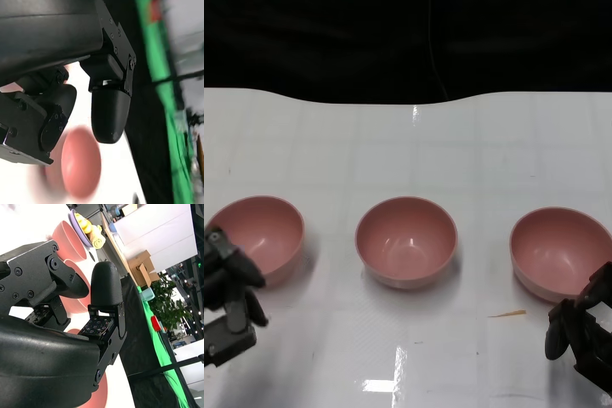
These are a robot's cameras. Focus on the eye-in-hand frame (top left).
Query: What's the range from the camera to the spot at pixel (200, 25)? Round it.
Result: 160 cm.
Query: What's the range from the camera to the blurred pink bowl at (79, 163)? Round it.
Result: 38 cm.
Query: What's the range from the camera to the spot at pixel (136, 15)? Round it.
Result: 82 cm.
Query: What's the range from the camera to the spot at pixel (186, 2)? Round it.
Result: 159 cm.
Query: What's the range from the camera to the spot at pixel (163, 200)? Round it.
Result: 107 cm.
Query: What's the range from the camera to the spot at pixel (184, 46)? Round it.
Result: 168 cm.
